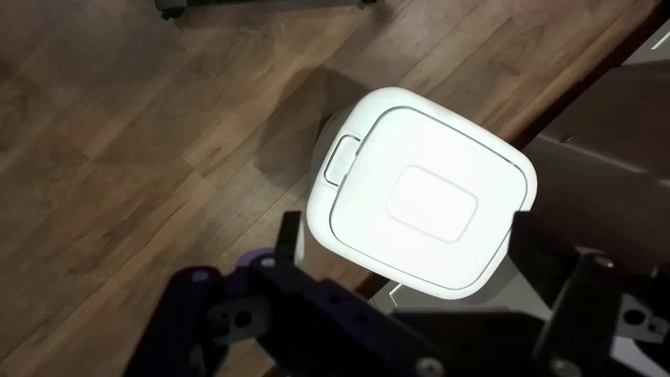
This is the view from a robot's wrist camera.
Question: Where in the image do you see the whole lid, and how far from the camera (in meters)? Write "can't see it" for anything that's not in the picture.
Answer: (435, 157), 0.7 m

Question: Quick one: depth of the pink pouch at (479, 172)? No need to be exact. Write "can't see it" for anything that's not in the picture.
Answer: can't see it

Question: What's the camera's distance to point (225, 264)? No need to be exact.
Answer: 1.3 m

